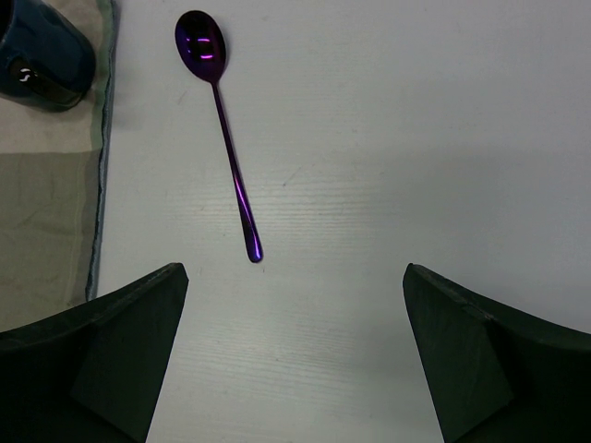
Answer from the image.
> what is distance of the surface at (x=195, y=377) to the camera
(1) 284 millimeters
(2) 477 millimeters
(1) 284 millimeters
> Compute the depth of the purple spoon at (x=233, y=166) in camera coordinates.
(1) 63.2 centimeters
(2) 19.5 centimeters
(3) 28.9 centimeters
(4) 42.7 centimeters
(3) 28.9 centimeters
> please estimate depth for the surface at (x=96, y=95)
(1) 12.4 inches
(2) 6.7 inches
(1) 12.4 inches
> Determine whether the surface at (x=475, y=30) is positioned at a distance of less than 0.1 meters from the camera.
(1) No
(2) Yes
(1) No
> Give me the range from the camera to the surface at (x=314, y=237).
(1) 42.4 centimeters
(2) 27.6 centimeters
(2) 27.6 centimeters
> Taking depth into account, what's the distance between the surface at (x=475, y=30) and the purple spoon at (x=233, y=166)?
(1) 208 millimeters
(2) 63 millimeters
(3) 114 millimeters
(1) 208 millimeters
